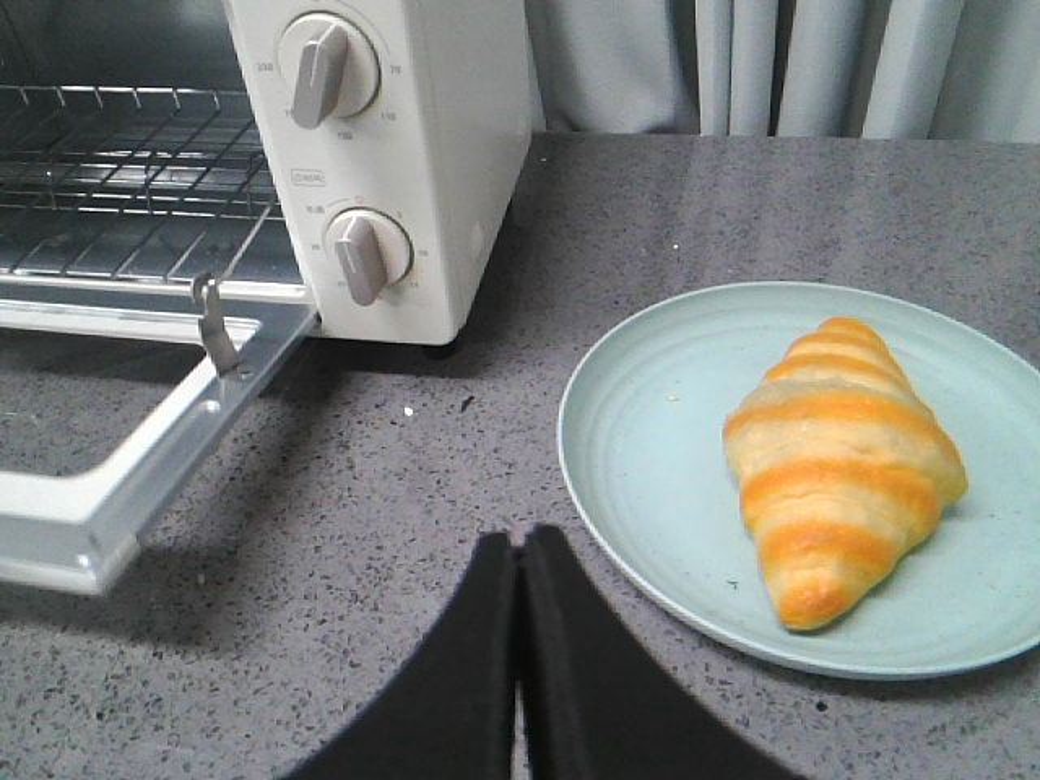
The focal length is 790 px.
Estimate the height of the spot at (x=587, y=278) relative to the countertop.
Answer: about 0.0 centimetres
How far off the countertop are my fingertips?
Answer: about 14.9 centimetres
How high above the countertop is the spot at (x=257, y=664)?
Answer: about 0.0 centimetres
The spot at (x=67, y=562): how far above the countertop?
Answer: about 3.4 centimetres
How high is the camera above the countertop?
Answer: about 24.9 centimetres
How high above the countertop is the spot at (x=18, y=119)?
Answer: about 5.0 centimetres
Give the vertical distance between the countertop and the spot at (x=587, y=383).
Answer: about 2.1 centimetres
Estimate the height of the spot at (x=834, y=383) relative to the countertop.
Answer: about 4.9 centimetres
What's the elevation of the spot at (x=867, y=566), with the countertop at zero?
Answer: about 2.5 centimetres
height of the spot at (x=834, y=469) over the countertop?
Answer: about 4.2 centimetres
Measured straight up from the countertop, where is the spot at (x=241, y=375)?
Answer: about 3.6 centimetres
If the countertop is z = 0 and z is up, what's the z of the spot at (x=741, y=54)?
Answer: about 5.4 centimetres
